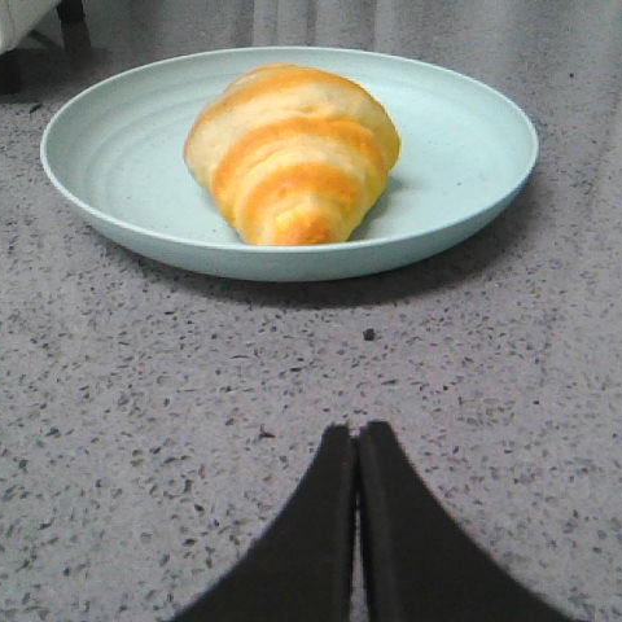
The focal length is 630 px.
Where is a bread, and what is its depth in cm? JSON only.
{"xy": [292, 152], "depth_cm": 21.9}
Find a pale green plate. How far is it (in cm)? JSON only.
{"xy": [110, 145], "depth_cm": 28.2}
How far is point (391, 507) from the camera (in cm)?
8.4
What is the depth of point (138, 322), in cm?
20.5
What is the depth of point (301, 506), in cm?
8.4
